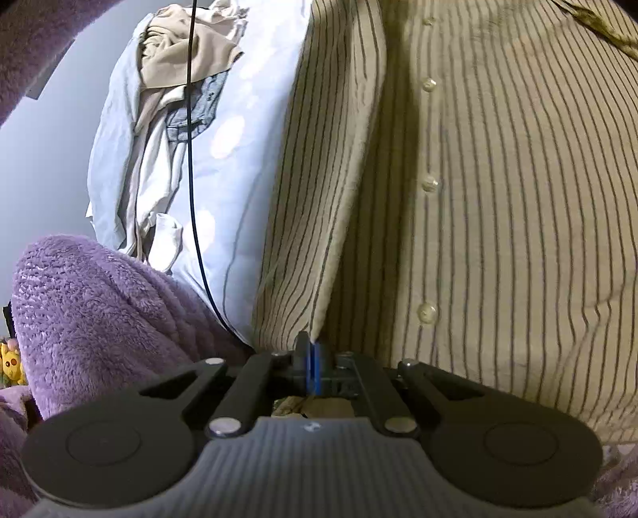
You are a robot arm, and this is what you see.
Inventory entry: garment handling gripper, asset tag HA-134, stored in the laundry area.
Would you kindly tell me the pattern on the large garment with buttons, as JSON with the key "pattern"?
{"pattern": "stripes"}
how far is it pixel x=493, y=374 to the bed seen at x=255, y=132
Report lengths in centimeters. Roughly is fine. Digits only.
37
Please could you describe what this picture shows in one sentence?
A black and grey gripper is positioned at a tan striped garment, with purple fluffy fabric and a heap of clothes on spotted light blue fabric nearby.
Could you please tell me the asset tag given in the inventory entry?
The asset tag is HA-134.
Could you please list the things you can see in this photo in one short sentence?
A striped buttoned garment, purple fluffy fabric, a pile of clothes, light blue fabric with pale spots, a black cable, a small yellow figure and a black and grey gripper.
Camera-to-bed seen at x=255, y=132 range (centimeters)? Roughly is fine. Digits only.
35
